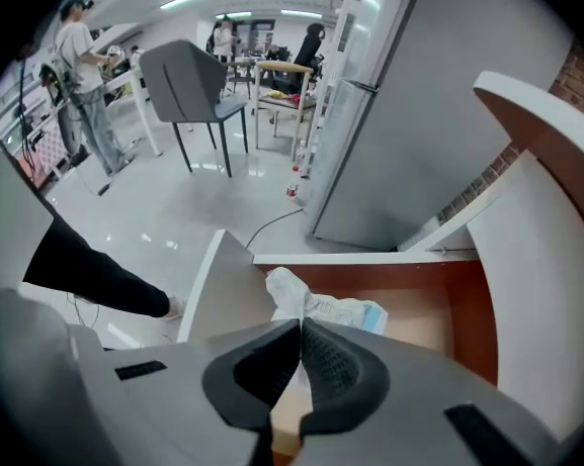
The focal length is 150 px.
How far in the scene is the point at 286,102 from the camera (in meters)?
0.959

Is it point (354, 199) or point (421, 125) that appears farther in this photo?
point (354, 199)

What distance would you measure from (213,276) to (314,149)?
3.727ft

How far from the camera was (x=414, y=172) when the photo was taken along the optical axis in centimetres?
43.3

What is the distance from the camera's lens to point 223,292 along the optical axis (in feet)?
0.455

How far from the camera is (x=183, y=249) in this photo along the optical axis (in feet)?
2.622

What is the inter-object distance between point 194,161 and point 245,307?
1.517 metres

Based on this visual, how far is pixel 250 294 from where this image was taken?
0.179m

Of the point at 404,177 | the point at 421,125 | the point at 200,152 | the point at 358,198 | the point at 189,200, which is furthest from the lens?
the point at 200,152

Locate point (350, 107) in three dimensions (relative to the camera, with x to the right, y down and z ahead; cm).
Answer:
(15.6, -35.0, 34.4)

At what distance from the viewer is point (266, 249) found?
88.3cm

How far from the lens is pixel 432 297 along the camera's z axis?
21.1 centimetres

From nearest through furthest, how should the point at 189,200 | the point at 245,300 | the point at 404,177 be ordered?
the point at 245,300, the point at 404,177, the point at 189,200

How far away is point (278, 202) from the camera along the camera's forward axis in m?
1.083

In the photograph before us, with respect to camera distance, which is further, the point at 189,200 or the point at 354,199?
the point at 189,200

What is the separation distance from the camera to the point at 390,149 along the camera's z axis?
0.392 metres

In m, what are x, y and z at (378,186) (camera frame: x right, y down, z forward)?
(0.321, -0.179, 0.519)

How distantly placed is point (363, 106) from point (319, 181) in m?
0.380

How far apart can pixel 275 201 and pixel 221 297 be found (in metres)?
0.991

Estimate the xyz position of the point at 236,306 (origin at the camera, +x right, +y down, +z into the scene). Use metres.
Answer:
(-0.062, 0.080, 0.153)

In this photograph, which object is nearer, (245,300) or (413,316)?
(245,300)

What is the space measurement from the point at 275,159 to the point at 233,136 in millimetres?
618

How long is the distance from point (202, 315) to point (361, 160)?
54.6 centimetres
